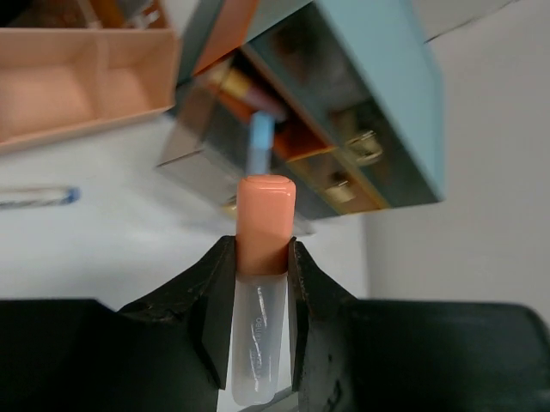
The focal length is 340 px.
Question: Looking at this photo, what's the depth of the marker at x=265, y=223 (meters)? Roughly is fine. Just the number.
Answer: 0.14

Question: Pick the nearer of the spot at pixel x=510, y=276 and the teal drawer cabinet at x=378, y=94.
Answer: teal drawer cabinet at x=378, y=94

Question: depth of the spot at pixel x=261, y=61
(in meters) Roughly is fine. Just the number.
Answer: 0.31

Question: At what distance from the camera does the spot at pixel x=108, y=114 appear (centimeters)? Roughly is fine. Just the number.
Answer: 35

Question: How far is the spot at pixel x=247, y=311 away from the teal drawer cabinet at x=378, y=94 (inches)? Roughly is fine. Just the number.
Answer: 10

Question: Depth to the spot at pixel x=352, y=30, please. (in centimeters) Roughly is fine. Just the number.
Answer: 30

